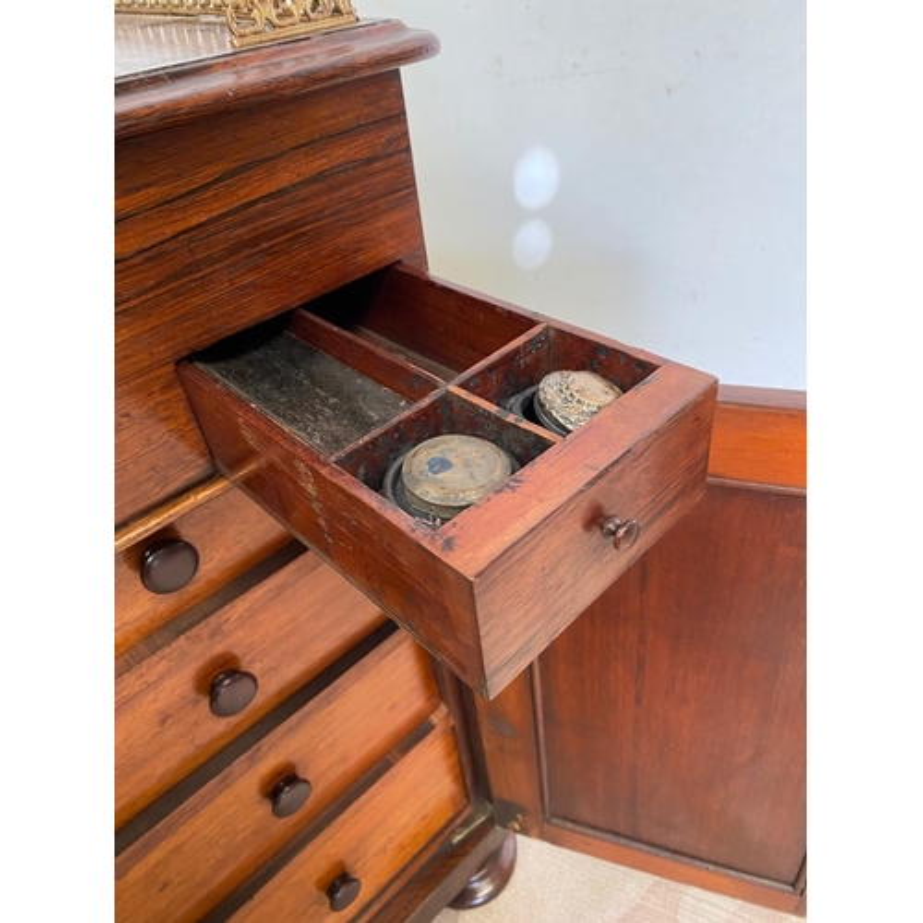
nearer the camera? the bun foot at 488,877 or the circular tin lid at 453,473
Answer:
the circular tin lid
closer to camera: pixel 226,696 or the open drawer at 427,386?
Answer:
the open drawer at 427,386
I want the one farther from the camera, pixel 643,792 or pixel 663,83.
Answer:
pixel 643,792
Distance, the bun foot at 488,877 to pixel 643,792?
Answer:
230mm
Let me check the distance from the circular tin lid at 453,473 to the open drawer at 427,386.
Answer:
71mm
